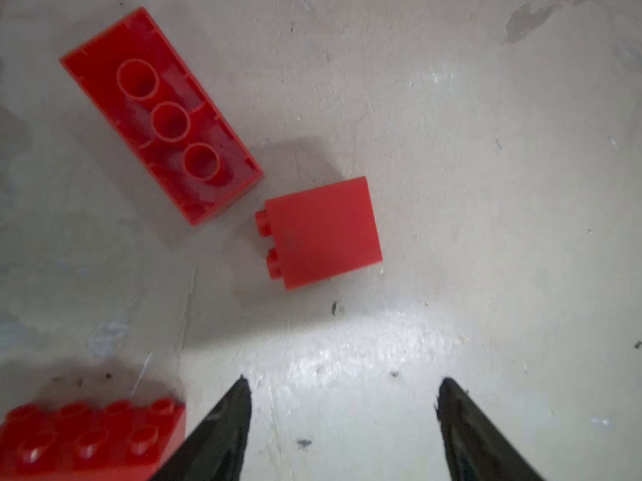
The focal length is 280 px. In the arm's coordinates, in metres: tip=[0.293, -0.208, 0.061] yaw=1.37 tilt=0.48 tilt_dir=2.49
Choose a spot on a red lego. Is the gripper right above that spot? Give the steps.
Red lego: pixel (128, 68)
Going straight down, the gripper lands at: (321, 336)
Gap right in the picture ≈ -0.069 m
Gap up in the picture ≈ 0.103 m
Picture right, in the arm's axes = (cos(yaw), sin(yaw)) = (cos(1.37), sin(1.37)) = (0.199, 0.980)
Picture up, in the arm's axes = (-sin(yaw), cos(yaw)) = (-0.980, 0.199)
Move = gap right × picture right + gap up × picture up = -0.069 × (0.199, 0.980) + 0.103 × (-0.980, 0.199) = (-0.115, -0.047) m
Target = tip + move = (0.293, -0.208) + (-0.115, -0.047) = (0.178, -0.255) m
Length of the move = √((-0.115)² + (-0.047)²) = 0.124 m
Lined up (within 0.02 m)? 0.124 ≥ 0.02, so no
